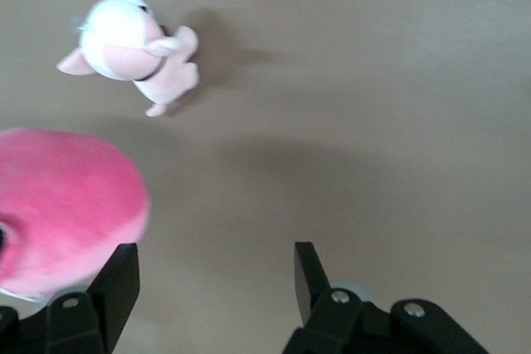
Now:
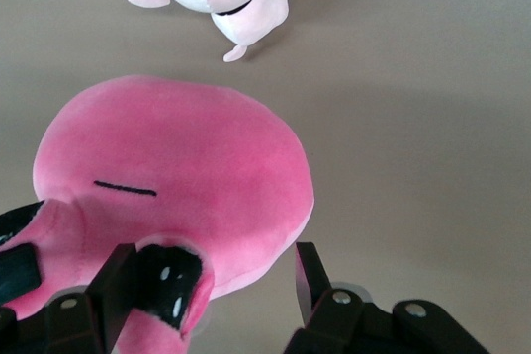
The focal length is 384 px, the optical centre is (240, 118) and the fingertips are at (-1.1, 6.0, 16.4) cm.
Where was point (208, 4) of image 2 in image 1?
[116, 75]
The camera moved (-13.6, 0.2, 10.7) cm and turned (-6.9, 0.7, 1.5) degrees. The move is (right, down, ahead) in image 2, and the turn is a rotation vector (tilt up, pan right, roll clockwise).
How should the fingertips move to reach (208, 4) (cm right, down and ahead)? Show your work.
Match in image 1: (116, 75)
Lens distortion: small
Corrected for the turn = (116, 75) rotated by (6.9, -0.7, -1.5) degrees = (106, 30)
Parallax in x = 106 − 208 = -102 px
Pixels from centre = 106 − 240 = -134 px
Depth = (focal length × move right − pixels from centre × move ahead) / parallax = (384 × (-13.6) − (-134) × 10.7) / (-102) = (-5222.4 − (-1433.8)) / (-102) = -3788.6 / (-102) = 37.1 cm
Right of the camera = (x − centre x) × depth / focal length = (208 − 240) × 37.1 / 384 = -3.1 cm
Down from the camera = (y − centre y) × depth / focal length = (4 − 118) × 37.1 / 384 = -11.0 cm
From the fingertips = (right, down, depth) − fingertips = (-3.1, -11.0, 37.1) − (-1.1, 6.0, 16.4) = (-2.0, -17.0, 20.7) cm
Would closing now pinch that exact spot? no
